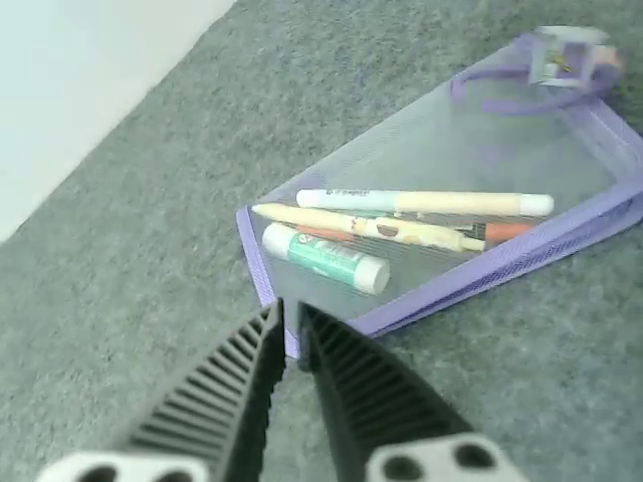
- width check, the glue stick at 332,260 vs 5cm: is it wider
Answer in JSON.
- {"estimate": false}
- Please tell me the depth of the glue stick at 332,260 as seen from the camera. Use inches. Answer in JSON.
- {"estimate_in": 10.3}
